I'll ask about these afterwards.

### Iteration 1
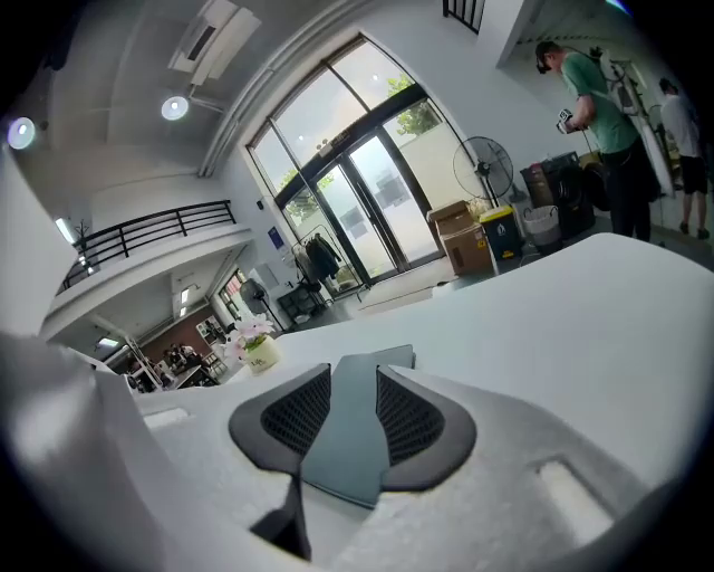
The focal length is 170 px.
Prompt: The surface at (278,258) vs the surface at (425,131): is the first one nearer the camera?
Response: nope

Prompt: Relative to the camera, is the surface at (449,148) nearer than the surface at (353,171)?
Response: yep

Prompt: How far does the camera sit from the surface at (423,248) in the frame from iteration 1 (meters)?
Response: around 2.75 m


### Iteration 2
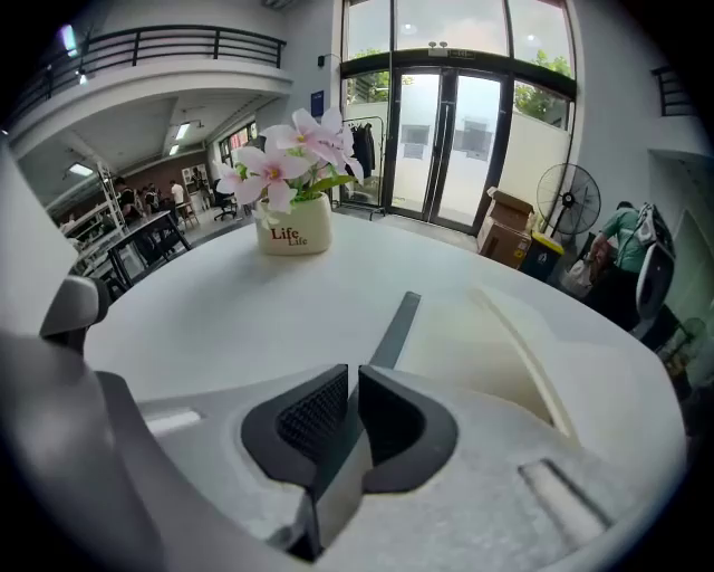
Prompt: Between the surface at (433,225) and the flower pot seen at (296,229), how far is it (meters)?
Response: around 2.82 m

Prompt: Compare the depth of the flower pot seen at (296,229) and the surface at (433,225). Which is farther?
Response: the surface at (433,225)

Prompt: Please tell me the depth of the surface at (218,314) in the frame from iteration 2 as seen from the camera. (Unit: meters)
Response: around 0.16 m

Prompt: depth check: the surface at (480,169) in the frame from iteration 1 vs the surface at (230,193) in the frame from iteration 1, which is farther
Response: the surface at (230,193) in the frame from iteration 1

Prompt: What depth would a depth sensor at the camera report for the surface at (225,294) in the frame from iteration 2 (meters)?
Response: around 0.18 m

